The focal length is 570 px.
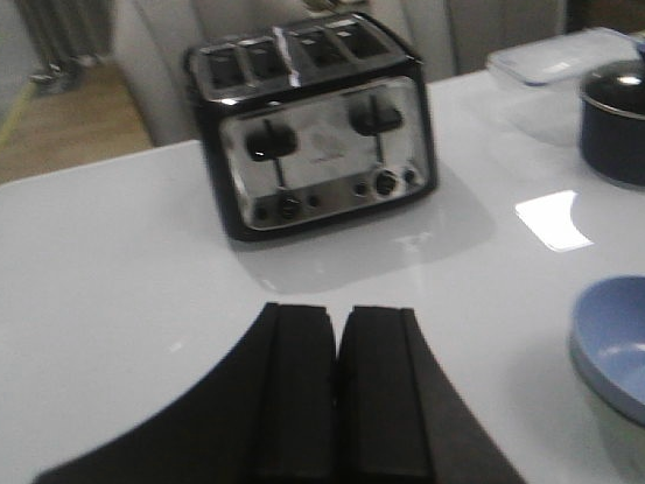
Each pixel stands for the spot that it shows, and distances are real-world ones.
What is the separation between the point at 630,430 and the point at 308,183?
390 millimetres

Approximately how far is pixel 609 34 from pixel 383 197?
1.544 ft

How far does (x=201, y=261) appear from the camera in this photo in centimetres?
66.1

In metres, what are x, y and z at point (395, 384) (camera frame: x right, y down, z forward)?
(0.011, 0.022, 0.090)

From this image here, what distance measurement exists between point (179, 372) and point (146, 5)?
3.696ft

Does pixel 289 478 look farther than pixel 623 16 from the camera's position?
No

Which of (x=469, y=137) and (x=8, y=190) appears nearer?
(x=469, y=137)

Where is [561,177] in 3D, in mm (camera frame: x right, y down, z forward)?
(292, -78, 690)

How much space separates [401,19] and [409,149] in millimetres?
811

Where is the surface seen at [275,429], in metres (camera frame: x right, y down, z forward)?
(-0.006, 0.026, 0.081)

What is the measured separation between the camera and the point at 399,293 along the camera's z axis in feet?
1.87

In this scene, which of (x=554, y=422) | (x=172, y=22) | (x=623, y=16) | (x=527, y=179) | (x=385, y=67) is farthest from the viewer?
(x=623, y=16)

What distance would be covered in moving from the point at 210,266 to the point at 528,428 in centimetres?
37.4

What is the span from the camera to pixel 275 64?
65.5cm

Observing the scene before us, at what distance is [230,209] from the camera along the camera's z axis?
0.63m

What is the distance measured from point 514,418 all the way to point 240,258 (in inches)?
13.50

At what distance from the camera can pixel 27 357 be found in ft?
1.89

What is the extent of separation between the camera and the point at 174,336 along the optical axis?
57.0cm

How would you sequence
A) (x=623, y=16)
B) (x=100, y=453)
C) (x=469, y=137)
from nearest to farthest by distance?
(x=100, y=453) → (x=469, y=137) → (x=623, y=16)

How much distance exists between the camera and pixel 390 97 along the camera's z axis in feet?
1.97

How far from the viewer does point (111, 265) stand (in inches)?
26.84

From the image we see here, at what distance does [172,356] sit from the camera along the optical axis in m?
0.55

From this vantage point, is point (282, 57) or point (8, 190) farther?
point (8, 190)
